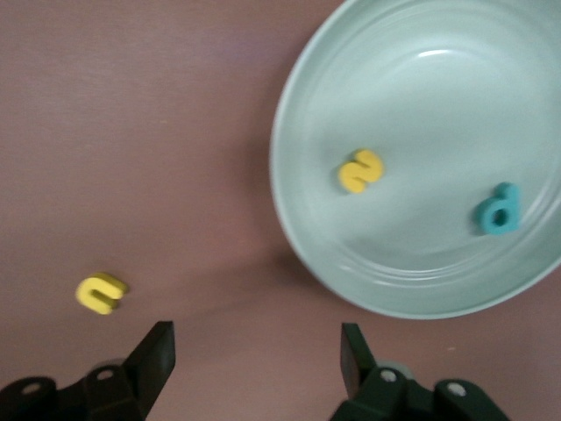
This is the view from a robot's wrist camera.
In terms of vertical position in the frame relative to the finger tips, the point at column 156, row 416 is further down.
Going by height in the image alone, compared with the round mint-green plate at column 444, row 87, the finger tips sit lower.
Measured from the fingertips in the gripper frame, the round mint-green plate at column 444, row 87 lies 4 inches right, 5 inches up and 2 inches forward.
